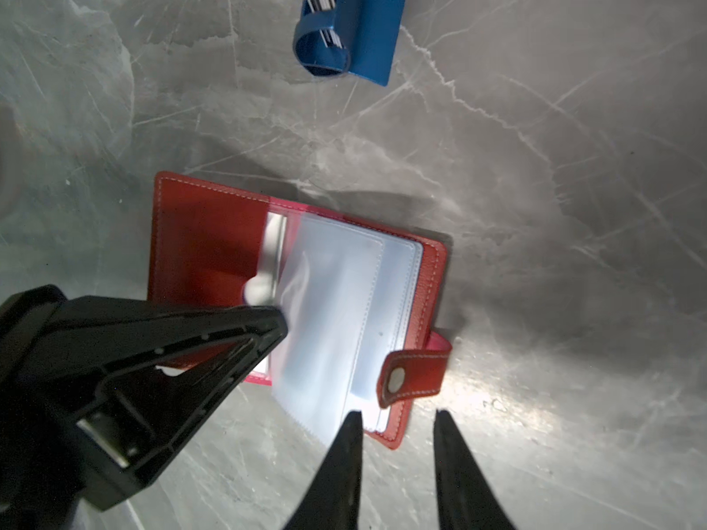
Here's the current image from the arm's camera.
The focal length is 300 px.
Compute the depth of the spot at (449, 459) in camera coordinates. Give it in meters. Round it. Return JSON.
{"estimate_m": 0.07}
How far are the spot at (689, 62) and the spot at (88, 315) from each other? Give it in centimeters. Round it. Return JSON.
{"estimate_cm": 24}
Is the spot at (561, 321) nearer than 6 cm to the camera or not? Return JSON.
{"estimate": false}
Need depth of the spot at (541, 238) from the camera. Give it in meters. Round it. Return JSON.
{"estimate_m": 0.12}
